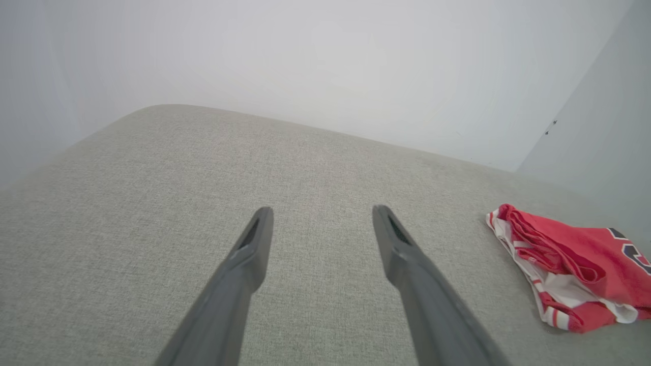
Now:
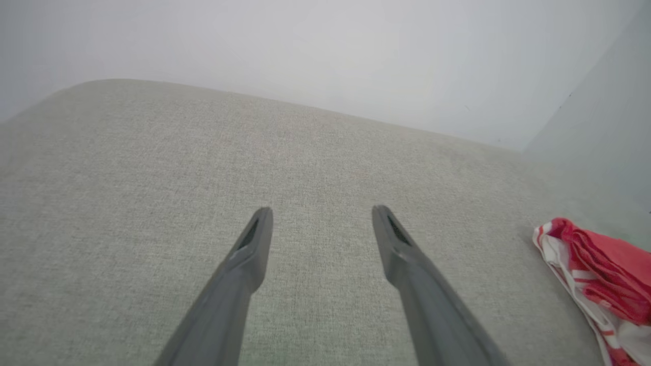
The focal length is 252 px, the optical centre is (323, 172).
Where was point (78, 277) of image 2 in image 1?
[175, 213]
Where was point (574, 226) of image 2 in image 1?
[513, 209]
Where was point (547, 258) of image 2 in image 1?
[497, 234]
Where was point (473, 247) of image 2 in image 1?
[437, 223]
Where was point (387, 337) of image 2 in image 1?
[366, 263]
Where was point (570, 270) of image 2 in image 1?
[512, 241]
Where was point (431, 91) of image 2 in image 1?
[425, 120]
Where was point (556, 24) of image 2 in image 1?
[530, 65]
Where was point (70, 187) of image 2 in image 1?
[163, 167]
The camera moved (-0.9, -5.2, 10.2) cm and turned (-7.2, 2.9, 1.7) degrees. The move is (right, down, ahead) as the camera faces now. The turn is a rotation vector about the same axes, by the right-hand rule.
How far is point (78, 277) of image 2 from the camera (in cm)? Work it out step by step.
Same point in image 1: (175, 213)
Lens distortion: too large to triangulate
Estimated depth ~ 15.2 cm
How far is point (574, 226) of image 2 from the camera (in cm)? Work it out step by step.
Same point in image 1: (513, 209)
Lens distortion: too large to triangulate
Estimated depth ~ 23.0 cm
